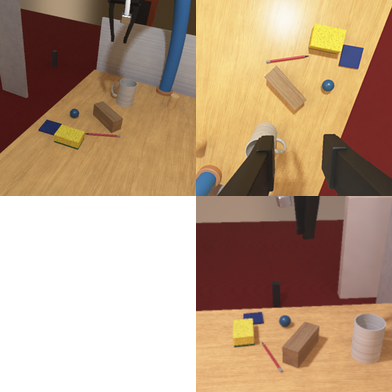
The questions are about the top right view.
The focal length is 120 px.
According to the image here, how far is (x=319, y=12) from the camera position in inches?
15.14

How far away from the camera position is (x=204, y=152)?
443mm

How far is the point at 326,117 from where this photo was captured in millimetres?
455

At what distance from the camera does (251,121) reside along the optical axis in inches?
17.10

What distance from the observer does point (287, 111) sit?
1.438 feet

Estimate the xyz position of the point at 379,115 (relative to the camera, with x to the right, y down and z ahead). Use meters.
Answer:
(0.873, 0.183, 1.323)

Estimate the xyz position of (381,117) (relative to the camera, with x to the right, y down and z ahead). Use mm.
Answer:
(900, 206, 1330)

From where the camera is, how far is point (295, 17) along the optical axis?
0.381m

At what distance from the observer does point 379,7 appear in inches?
15.65

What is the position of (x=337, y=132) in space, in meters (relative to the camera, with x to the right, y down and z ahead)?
(0.159, 0.130, 0.471)

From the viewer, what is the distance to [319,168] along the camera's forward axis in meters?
0.496

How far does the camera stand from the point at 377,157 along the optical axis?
1422mm

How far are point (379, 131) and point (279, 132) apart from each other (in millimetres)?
1338
